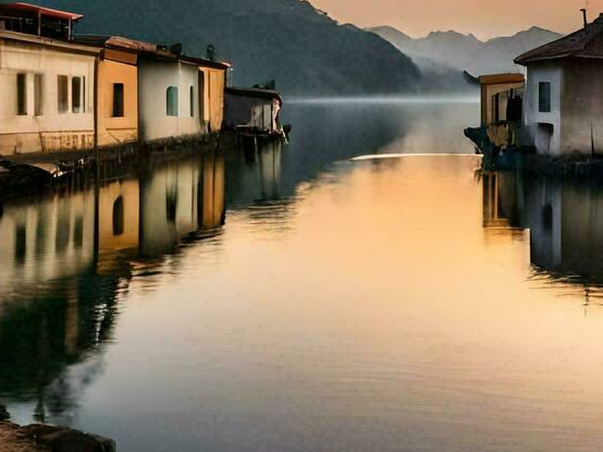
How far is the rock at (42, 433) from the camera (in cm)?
716.4
